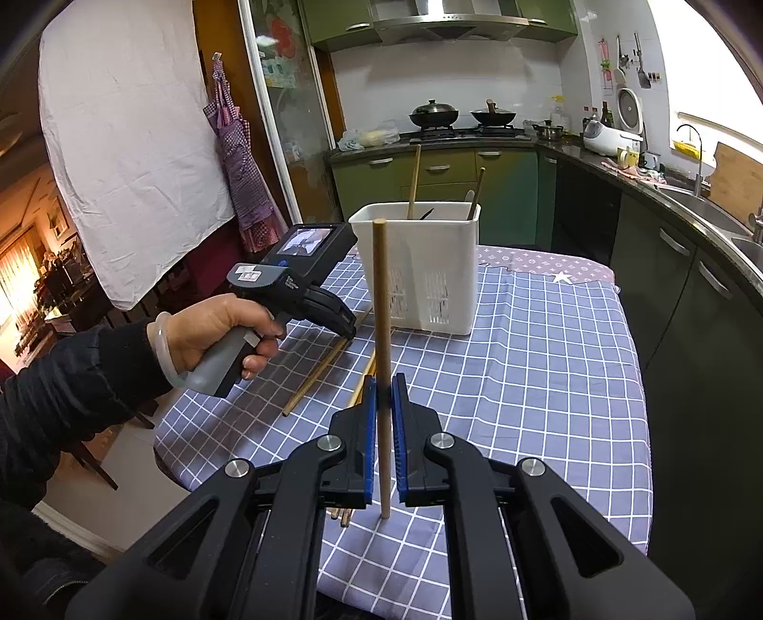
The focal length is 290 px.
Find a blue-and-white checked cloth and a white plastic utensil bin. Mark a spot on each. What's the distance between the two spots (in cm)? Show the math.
Blue-and-white checked cloth: at (544, 379), depth ≈ 28.7 cm
White plastic utensil bin: at (433, 253), depth ≈ 30.3 cm
Difference across the image ≈ 18.9 cm
Depth difference = 30.3 − 28.7 = 1.6 cm
Total distance = √(difference across the image² + depth difference²) = √(18.9² + 1.6²) = 19.0 cm
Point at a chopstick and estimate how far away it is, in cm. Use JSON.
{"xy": [290, 405], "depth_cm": 32.2}
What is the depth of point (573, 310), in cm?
36.0
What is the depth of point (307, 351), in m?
0.40
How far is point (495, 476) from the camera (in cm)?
6.9
